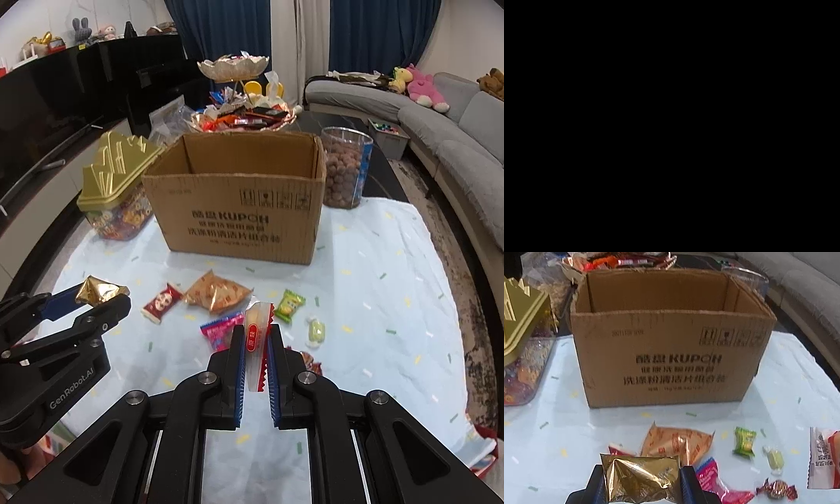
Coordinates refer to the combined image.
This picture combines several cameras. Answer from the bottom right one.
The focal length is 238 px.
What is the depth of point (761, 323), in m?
0.230
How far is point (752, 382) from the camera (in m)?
0.372
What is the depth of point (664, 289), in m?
0.334
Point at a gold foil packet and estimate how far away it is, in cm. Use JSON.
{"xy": [640, 483], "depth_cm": 10.7}
